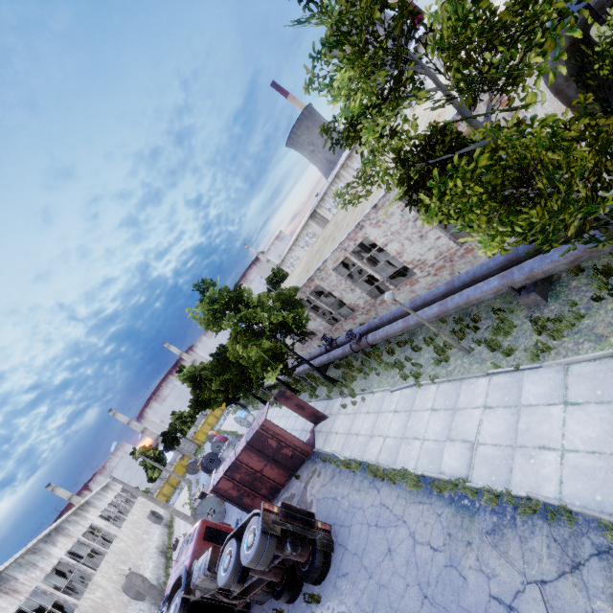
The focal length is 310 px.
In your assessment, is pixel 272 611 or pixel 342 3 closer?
pixel 342 3

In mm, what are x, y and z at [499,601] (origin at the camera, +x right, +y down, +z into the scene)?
(3488, 5323, 5539)

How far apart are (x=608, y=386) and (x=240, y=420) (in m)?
31.5

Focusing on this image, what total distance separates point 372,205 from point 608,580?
1177 cm

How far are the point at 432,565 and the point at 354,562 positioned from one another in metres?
3.00

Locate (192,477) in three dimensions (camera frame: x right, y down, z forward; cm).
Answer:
(-1787, 2691, 4825)

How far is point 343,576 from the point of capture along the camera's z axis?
9109 mm

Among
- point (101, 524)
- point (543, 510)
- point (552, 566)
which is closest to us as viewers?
point (552, 566)

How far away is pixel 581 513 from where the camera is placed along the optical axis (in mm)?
5258

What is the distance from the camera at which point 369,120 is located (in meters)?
5.12

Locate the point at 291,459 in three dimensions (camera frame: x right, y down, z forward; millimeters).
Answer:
(-771, 7936, 15922)

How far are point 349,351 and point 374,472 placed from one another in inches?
287

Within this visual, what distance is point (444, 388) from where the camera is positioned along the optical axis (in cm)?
1012

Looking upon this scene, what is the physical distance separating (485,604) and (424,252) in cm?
1128

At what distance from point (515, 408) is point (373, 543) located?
18.3 feet

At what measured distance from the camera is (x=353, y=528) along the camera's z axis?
993 cm

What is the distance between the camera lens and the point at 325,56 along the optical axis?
522 centimetres

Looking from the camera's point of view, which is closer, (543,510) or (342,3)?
(342,3)

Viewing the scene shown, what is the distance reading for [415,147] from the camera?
5199 mm

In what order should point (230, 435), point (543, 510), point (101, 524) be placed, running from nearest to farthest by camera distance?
point (543, 510), point (101, 524), point (230, 435)

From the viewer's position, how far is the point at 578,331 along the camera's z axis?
7277 mm

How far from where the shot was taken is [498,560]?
19.3ft

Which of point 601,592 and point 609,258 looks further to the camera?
point 609,258
